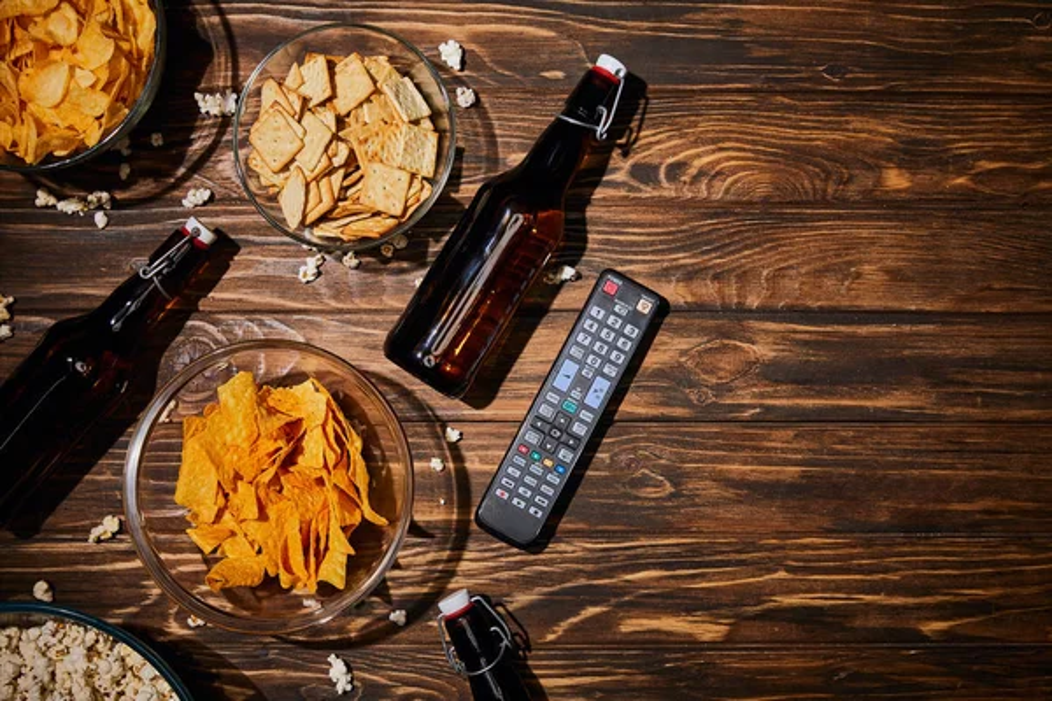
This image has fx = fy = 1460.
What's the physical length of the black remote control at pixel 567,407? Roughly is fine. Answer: In the real world, the longest dimension of the black remote control at pixel 567,407 is about 8in.
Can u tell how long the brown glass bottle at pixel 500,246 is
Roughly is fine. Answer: At full length, the brown glass bottle at pixel 500,246 measures close to 11in.
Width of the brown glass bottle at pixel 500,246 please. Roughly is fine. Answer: To grasp the brown glass bottle at pixel 500,246, the gripper must open about 3in.
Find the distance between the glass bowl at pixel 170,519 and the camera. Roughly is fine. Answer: The camera depth at the glass bowl at pixel 170,519 is 42in.
